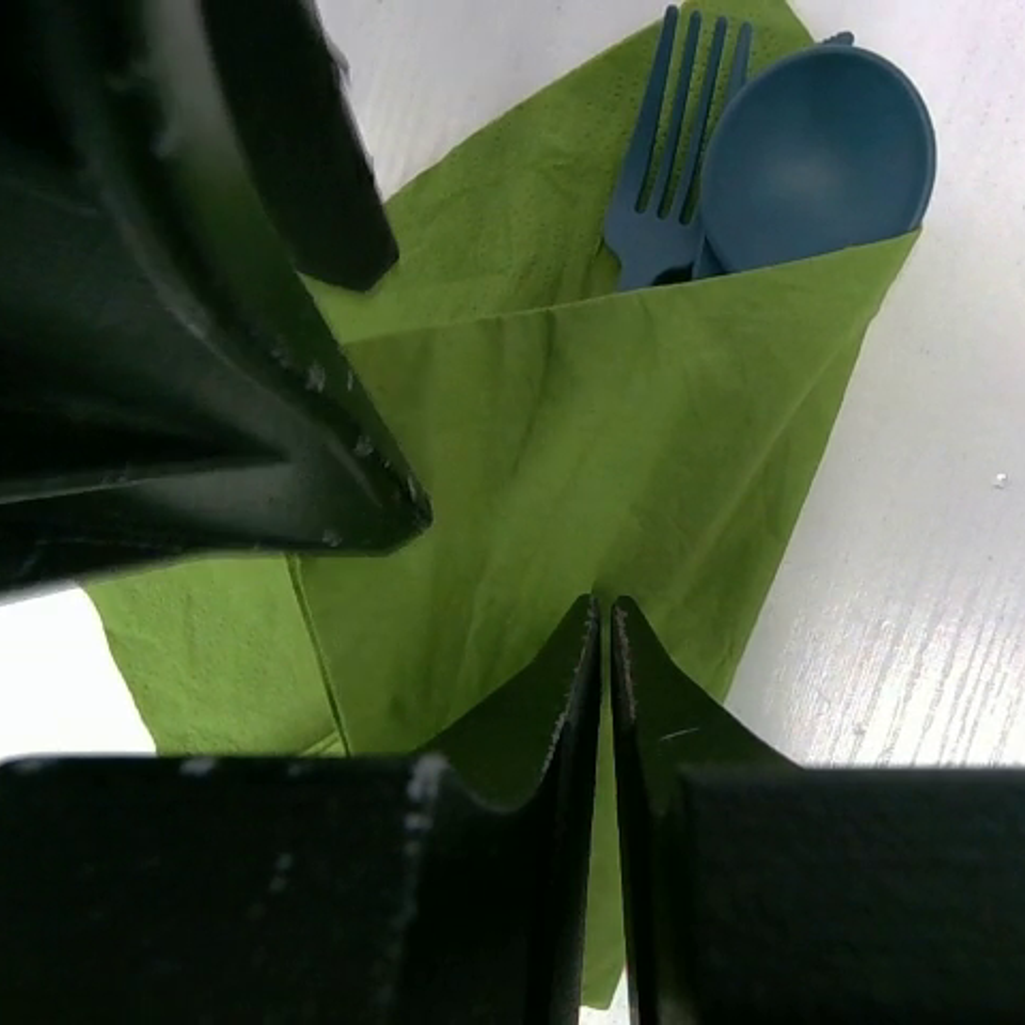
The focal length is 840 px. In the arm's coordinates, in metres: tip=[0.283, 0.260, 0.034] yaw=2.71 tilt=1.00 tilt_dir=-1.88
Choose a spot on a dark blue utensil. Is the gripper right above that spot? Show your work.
Dark blue utensil: pixel (821, 161)
Spot straight below the gripper: (621, 604)
Error right in the picture ≈ 0.041 m
Error up in the picture ≈ 0.081 m
Picture right, in the arm's axes = (cos(yaw), sin(yaw)) = (cos(2.71), sin(2.71)) = (-0.908, 0.418)
Picture up, in the arm's axes = (-sin(yaw), cos(yaw)) = (-0.418, -0.908)
Move = error right × picture right + error up × picture up = 0.041 × (-0.908, 0.418) + 0.081 × (-0.418, -0.908) = (-0.071, -0.056) m
Target = tip + move = (0.283, 0.260) + (-0.071, -0.056) = (0.212, 0.204) m
Length of the move = √((-0.071)² + (-0.056)²) = 0.090 m
Lined up (within 0.02 m)? 0.090 ≥ 0.02, so no
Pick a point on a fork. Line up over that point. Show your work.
Fork: pixel (650, 233)
Spot straight below the gripper: (621, 604)
Error right in the picture ≈ 0.008 m
Error up in the picture ≈ 0.071 m
Picture right, in the arm's axes = (cos(yaw), sin(yaw)) = (cos(2.71), sin(2.71)) = (-0.908, 0.418)
Picture up, in the arm's axes = (-sin(yaw), cos(yaw)) = (-0.418, -0.908)
Move = error right × picture right + error up × picture up = 0.008 × (-0.908, 0.418) + 0.071 × (-0.418, -0.908) = (-0.037, -0.061) m
Target = tip + move = (0.283, 0.260) + (-0.037, -0.061) = (0.246, 0.199) m
Length of the move = √((-0.037)² + (-0.061)²) = 0.071 m
Lined up before moving (within 0.02 m)? 0.071 ≥ 0.02, so no
